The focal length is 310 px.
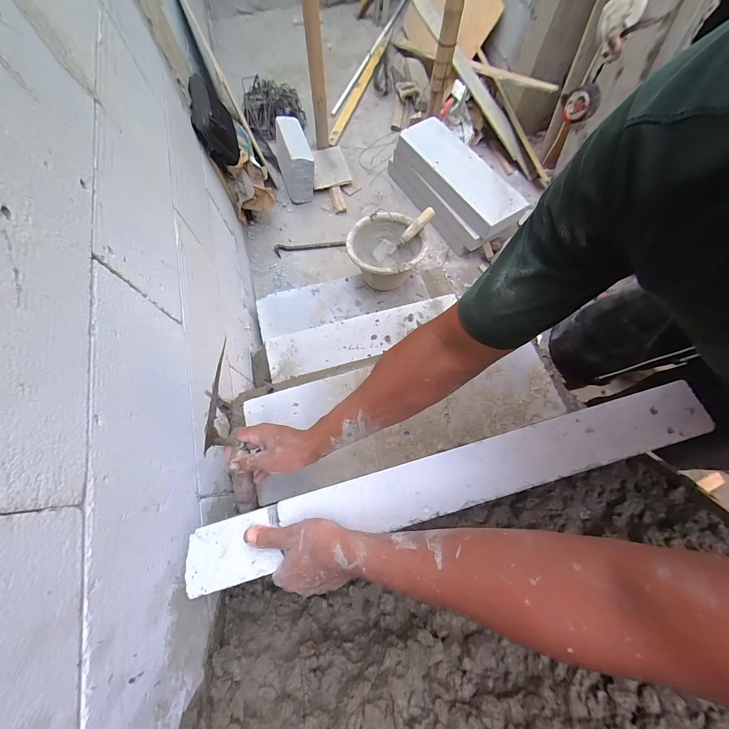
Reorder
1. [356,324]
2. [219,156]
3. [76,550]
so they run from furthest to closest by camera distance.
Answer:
[219,156] → [356,324] → [76,550]

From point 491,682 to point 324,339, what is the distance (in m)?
0.78

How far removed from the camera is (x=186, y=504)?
0.45 metres

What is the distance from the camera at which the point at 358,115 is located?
5.842 ft

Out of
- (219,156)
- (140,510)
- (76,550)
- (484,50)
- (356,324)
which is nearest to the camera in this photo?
(76,550)

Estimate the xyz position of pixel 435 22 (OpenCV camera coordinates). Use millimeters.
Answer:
(396, -1900, 1714)

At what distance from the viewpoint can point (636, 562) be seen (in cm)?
22.9

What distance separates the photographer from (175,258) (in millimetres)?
631

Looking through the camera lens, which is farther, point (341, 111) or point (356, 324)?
point (341, 111)

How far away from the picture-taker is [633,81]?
1279mm

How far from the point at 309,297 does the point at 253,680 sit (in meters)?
0.99

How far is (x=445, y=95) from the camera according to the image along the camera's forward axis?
154.9cm

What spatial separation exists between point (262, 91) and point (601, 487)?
2.55m

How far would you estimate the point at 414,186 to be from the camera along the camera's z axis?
4.591 feet

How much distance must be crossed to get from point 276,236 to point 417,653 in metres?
1.54

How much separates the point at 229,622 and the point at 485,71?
88.36 inches

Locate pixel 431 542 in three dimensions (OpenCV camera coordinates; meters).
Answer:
(0.067, 0.179, 0.309)

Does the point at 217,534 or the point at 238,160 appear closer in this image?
the point at 217,534

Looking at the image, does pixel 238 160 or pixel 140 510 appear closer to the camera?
pixel 140 510

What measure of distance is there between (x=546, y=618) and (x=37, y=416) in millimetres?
451

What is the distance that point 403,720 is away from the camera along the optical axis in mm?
350

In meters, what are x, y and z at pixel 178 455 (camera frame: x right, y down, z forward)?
(-0.277, 0.136, 0.460)

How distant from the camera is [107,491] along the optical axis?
0.32 m
